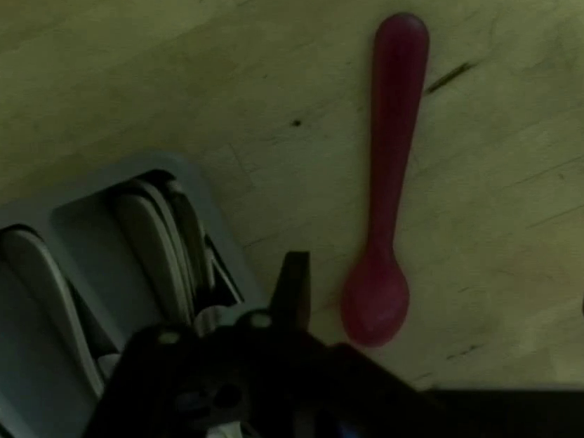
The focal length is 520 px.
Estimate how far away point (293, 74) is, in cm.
21.2
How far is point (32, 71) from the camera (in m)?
0.209
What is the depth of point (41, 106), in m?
0.214
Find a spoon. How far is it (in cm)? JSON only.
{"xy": [391, 151], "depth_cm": 22.2}
